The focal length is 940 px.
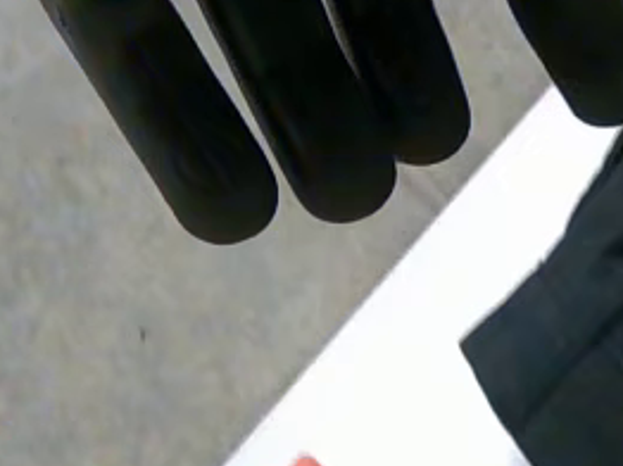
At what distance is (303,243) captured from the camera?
67.0 centimetres

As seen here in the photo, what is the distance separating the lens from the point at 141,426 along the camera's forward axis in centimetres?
65.6

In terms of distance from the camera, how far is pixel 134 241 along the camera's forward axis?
0.639 metres

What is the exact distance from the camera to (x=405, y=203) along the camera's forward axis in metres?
0.687

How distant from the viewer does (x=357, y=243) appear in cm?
68.0

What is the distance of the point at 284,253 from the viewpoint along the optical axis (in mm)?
668

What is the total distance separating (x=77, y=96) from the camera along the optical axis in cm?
61.7

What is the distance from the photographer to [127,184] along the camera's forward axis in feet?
2.075

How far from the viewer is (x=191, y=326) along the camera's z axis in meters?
0.657
